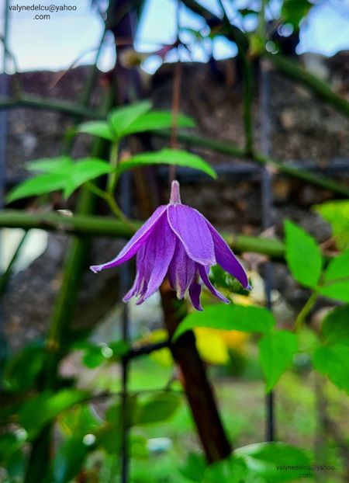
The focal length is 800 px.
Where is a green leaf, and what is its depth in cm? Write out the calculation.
Location: (229, 319)
Opposite edges: (179, 324), (273, 317)
Size in pixels = √((273 - 179)² + (324 - 317)²) = 94 px
Physical size ≈ 3.2 cm
Depth = focal length × physical size / size in pixels = 800 × 3.2 / 94 = 27.2 cm
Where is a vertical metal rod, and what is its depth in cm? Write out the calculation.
Location: (266, 224)
Opposite edges: (263, 69), (269, 439)
Size in pixels = √((269 - 263)² + (439 - 69)²) = 370 px
Physical size ≈ 21.1 cm
Depth = focal length × physical size / size in pixels = 800 × 21.1 / 370 = 45.6 cm
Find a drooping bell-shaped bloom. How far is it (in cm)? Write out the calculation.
Location: (177, 252)
Opposite edges: (91, 266), (236, 257)
Size in pixels = √((236 - 91)² + (266 - 257)²) = 145 px
Physical size ≈ 4.5 cm
Depth = focal length × physical size / size in pixels = 800 × 4.5 / 145 = 24.8 cm
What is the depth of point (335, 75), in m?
0.487
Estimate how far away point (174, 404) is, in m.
0.391
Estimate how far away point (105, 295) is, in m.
0.509
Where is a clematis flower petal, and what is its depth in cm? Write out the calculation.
Location: (157, 257)
Opposite edges: (140, 303), (165, 217)
Size in pixels = √((165 - 140)² + (303 - 217)²) = 90 px
Physical size ≈ 2.8 cm
Depth = focal length × physical size / size in pixels = 800 × 2.8 / 90 = 24.9 cm
